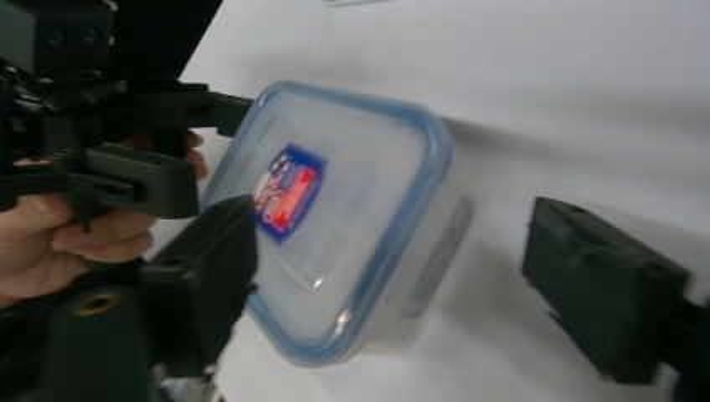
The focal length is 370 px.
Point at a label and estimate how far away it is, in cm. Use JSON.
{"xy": [288, 186], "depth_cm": 14.3}
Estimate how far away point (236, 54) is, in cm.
36.5
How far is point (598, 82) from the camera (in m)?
0.133
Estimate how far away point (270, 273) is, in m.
0.133
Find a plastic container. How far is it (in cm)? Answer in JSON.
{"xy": [339, 156], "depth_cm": 13.2}
